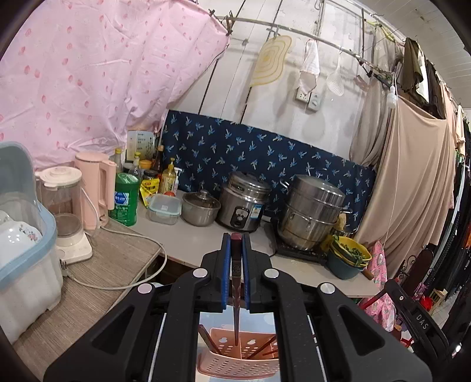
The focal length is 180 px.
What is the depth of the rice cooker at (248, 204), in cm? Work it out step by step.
True span ≈ 22.8 cm
Opposite edges: (221, 194), (264, 210)
Span in the image = sqrt((264 - 221)^2 + (210 - 194)^2) = 46 px
Distance from the camera = focal length * true span / span in the image = 180 * 22.8 / 46 = 89.2 cm
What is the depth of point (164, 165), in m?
1.015
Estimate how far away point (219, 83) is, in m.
1.071
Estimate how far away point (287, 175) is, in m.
1.076
